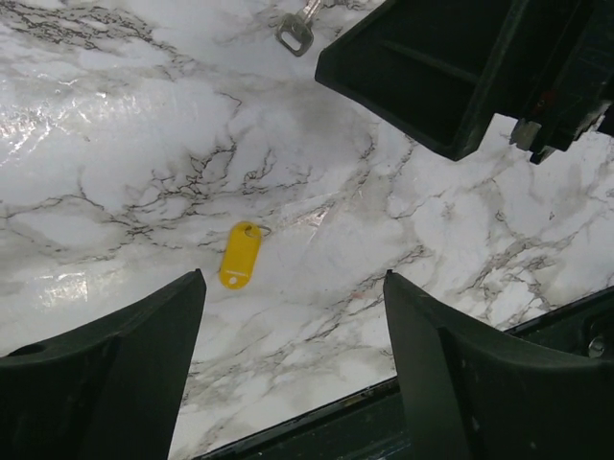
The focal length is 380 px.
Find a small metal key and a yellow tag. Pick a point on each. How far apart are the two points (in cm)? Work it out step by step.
Small metal key: pixel (295, 24), depth ≈ 24.2 cm
Yellow tag: pixel (242, 249), depth ≈ 26.1 cm
Offset in the image plane ≈ 15.2 cm
Depth offset = 26.1 - 24.2 = 1.9 cm
Distance = sqrt(offset in the image plane^2 + depth offset^2) = sqrt(15.2^2 + 1.9^2) = 15.3 cm
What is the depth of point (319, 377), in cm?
31.2
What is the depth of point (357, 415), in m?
0.336
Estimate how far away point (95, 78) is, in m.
0.210
